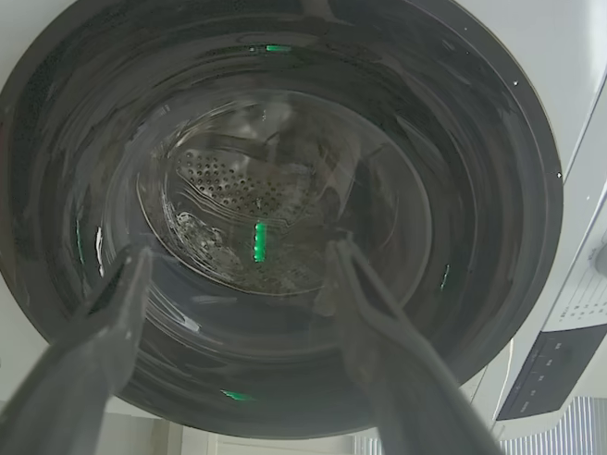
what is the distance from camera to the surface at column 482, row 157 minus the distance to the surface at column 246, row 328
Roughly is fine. -16 cm.
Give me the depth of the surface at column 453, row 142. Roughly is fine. 37 cm.
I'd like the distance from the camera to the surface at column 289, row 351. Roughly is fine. 51 cm.
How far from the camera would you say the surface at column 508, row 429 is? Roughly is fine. 64 cm.
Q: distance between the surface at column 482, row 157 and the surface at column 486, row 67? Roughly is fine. 7 cm.
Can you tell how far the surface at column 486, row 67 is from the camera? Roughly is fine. 33 cm.
